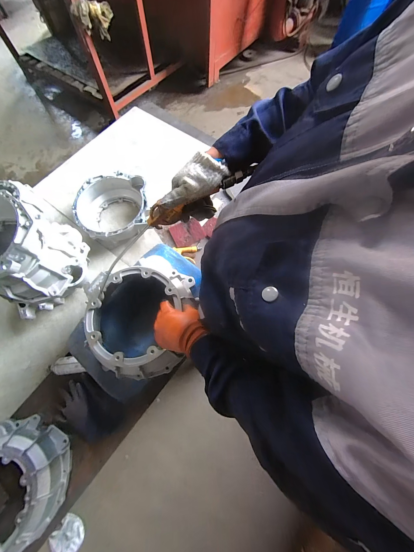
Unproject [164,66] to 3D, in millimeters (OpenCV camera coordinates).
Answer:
(-399, -1929, 1798)

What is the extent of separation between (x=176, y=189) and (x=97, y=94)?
2.135 meters

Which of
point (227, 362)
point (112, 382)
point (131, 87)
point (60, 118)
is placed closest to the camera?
point (227, 362)

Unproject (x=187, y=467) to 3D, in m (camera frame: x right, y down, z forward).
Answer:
(-0.097, 0.902, 1.063)

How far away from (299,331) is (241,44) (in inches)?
107.85

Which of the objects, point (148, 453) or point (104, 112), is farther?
point (104, 112)

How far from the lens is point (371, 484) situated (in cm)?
11.8

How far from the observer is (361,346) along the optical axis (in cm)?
12.4

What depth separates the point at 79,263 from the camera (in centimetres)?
79.5

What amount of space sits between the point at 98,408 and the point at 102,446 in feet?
0.612

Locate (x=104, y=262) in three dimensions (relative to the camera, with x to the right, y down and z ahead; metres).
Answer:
(-0.482, -0.067, 0.960)

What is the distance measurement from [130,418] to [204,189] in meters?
0.797

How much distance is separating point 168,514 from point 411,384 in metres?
1.210

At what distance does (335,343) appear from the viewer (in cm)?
13.1

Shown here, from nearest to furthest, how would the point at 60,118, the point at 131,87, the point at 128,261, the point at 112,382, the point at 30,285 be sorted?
the point at 112,382 < the point at 30,285 < the point at 128,261 < the point at 131,87 < the point at 60,118

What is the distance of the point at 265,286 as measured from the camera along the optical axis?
192 mm

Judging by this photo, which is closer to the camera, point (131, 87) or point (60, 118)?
point (131, 87)

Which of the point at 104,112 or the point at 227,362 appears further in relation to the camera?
the point at 104,112

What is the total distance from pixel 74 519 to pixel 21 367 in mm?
791

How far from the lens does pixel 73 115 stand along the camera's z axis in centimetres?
196.2

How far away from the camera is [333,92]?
196mm

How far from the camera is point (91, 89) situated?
5.462ft

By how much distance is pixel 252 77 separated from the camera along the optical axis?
190.8 centimetres
